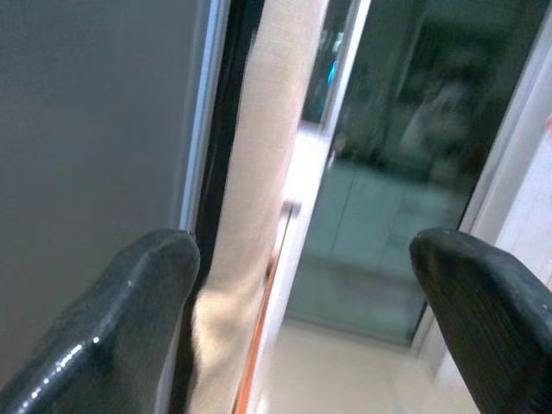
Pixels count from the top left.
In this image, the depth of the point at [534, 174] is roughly 1023 millimetres.
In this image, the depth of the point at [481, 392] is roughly 74 millimetres.
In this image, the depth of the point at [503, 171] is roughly 1089 millimetres.
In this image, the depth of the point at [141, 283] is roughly 68 millimetres.
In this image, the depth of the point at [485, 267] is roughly 68 millimetres.
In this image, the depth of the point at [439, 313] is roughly 89 millimetres.
